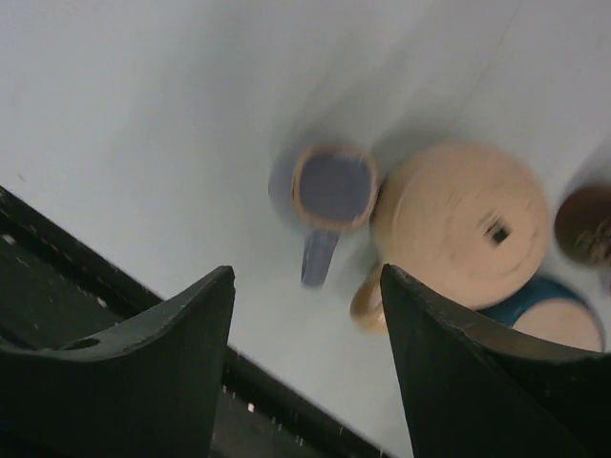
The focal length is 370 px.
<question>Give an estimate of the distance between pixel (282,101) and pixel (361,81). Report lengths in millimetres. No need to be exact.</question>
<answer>57mm.</answer>
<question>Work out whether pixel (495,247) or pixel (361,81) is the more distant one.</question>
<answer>Pixel (361,81).</answer>
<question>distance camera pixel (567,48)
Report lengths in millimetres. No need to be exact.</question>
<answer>263mm.</answer>
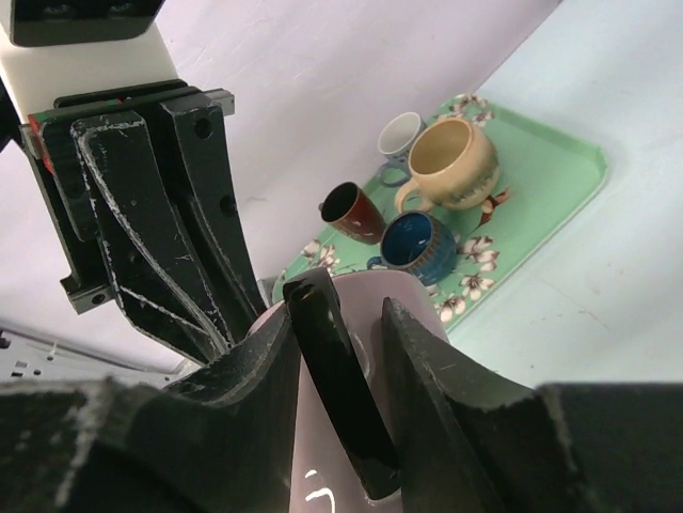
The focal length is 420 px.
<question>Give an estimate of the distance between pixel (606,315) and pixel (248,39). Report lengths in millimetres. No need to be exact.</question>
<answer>533mm.</answer>
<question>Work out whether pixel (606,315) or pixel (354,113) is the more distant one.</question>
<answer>Pixel (354,113).</answer>
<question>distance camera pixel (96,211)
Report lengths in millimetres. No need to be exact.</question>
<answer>150mm.</answer>
